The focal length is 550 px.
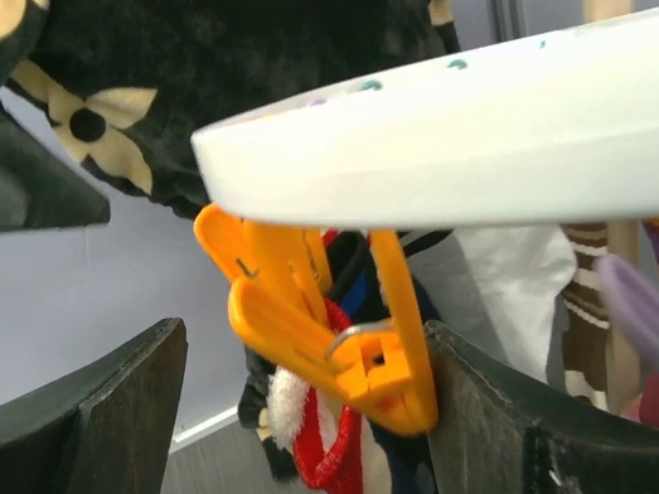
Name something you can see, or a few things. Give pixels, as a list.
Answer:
- orange clip (330,338)

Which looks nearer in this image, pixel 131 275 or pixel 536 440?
pixel 536 440

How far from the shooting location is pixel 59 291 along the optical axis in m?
0.65

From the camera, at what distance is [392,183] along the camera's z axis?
0.08 metres

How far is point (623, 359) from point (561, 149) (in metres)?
0.41

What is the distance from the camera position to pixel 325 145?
0.267 ft

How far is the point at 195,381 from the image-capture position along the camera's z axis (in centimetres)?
77.1

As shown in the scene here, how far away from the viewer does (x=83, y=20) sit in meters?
0.39

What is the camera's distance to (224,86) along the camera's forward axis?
41.4 centimetres

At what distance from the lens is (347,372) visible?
0.381 ft

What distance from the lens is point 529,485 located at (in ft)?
0.24

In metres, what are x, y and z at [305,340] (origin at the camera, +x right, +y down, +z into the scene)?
(-0.005, 0.020, 0.114)

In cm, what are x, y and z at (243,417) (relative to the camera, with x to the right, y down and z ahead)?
(-10.7, 21.2, 66.7)

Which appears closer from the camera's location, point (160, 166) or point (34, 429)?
point (34, 429)

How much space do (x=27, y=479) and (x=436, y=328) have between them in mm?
94

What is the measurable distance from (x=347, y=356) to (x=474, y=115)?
63mm

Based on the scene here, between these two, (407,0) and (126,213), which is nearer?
(407,0)

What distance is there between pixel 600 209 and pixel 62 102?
47.1 centimetres
